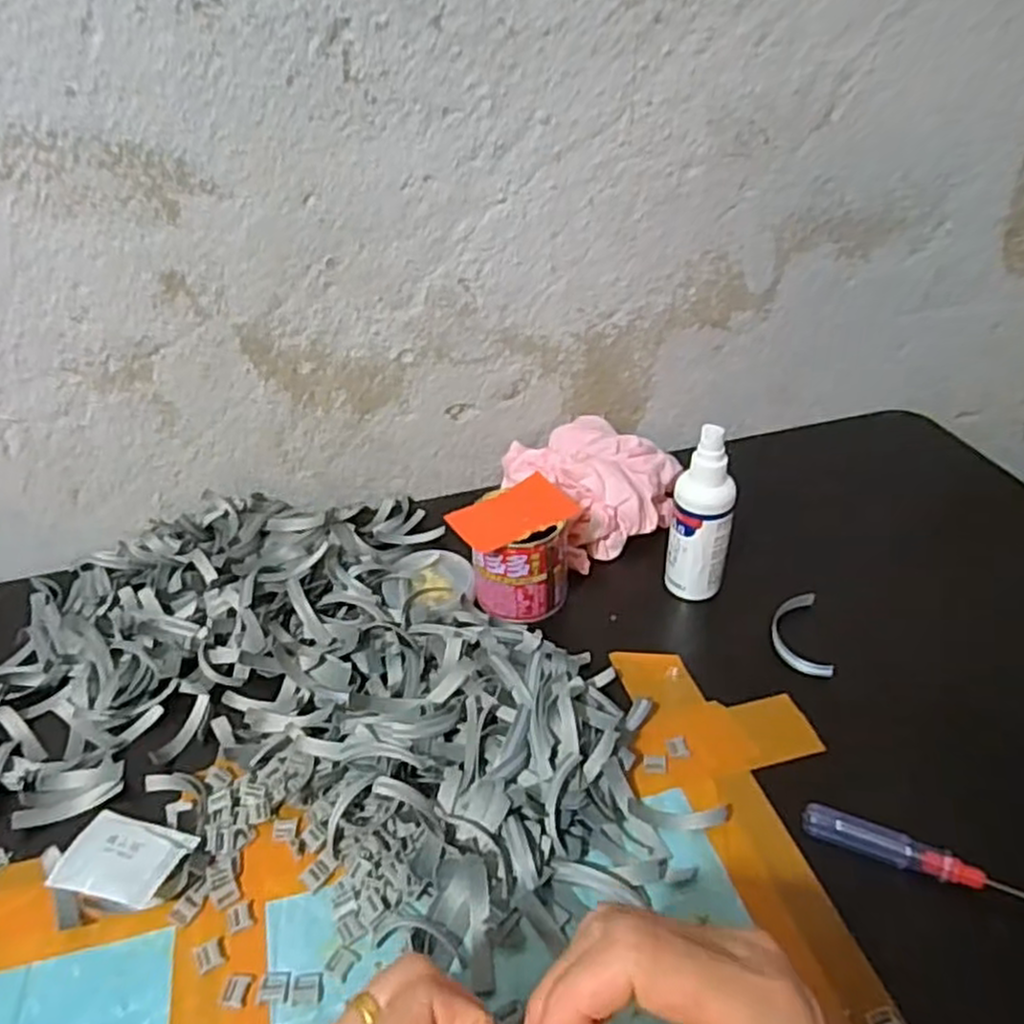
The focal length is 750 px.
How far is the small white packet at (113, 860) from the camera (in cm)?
38.0
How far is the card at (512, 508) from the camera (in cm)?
50.5
